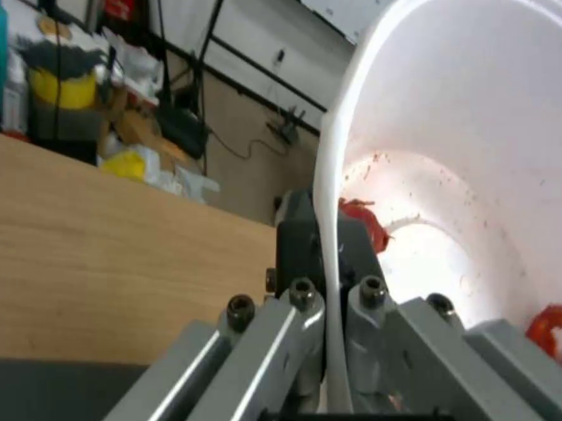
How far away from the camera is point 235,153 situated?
7.722 feet

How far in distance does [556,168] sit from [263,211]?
1978mm

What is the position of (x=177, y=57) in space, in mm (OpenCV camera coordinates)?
(-863, -960, 2588)

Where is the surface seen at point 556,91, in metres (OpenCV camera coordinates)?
(0.176, -0.057, 0.191)

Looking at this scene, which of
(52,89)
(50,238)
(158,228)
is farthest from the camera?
(52,89)

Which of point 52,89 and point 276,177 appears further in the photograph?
point 276,177

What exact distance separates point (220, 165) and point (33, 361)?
186.8cm

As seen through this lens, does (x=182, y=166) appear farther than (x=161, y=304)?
Yes

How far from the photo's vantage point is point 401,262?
215 millimetres

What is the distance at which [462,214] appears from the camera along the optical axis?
230mm

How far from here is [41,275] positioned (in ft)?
1.25

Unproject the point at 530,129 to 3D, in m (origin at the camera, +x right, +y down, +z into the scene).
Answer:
(0.172, -0.042, 0.206)

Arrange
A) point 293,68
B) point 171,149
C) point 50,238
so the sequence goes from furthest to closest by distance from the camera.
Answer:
point 293,68, point 171,149, point 50,238

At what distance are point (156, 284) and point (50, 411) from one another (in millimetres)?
169

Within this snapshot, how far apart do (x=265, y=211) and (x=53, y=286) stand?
1797 millimetres

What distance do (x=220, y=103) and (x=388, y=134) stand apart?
2.56 m

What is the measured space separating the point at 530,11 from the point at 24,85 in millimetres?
869

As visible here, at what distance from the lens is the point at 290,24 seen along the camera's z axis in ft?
8.89

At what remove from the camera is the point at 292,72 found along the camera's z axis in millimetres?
2968

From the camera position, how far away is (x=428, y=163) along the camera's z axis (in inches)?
9.09

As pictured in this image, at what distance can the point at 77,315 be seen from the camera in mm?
378

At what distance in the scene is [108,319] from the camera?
0.40 m

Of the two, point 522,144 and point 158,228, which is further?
point 158,228
